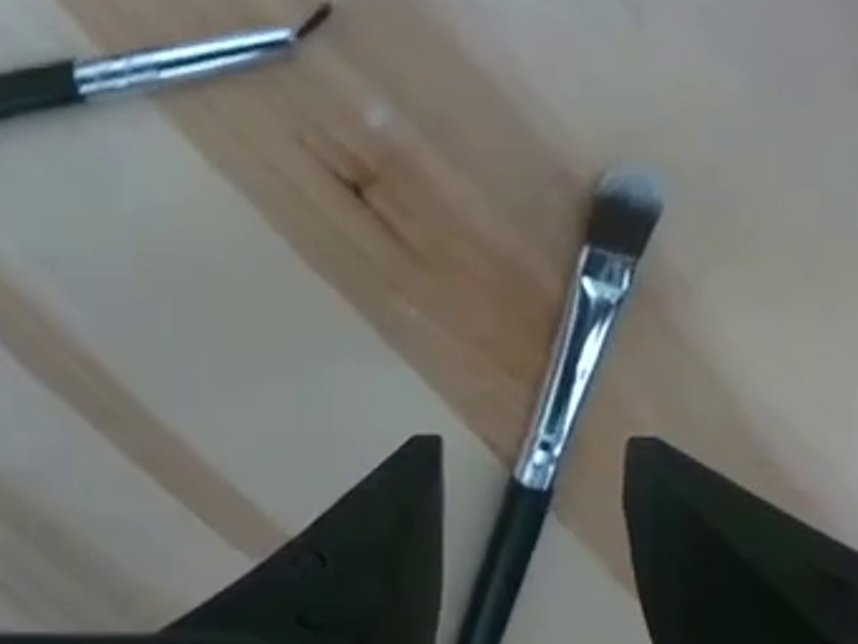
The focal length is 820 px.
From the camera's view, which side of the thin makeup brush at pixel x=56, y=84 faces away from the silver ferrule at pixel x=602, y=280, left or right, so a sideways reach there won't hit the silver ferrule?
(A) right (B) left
B
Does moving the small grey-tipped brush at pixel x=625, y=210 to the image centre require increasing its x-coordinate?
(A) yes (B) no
B
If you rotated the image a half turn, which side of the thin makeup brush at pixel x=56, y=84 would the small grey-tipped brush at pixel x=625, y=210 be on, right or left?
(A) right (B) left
B
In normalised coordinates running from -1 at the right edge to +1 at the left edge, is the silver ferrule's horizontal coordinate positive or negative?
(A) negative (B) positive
A
